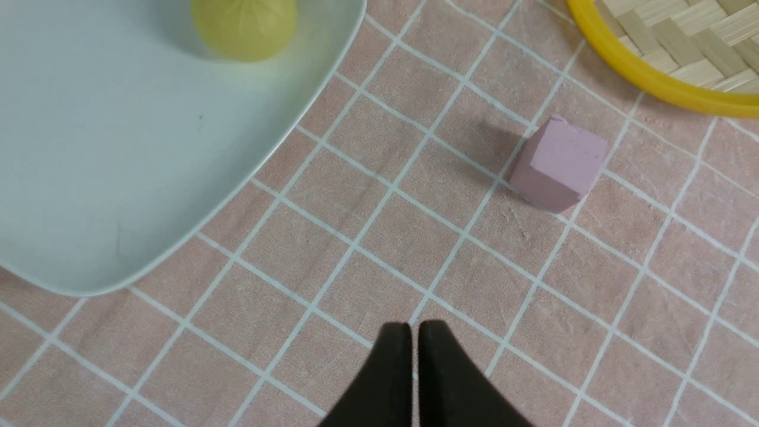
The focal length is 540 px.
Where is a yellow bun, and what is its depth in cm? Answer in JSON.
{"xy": [243, 26], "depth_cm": 27.8}
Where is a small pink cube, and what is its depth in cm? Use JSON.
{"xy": [557, 163], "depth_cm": 28.5}
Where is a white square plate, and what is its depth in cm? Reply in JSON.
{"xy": [119, 154], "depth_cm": 29.1}
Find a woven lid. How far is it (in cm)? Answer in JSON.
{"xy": [676, 66], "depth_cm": 33.9}
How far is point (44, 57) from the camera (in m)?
0.300
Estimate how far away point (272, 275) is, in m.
0.289
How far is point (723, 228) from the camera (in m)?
0.325
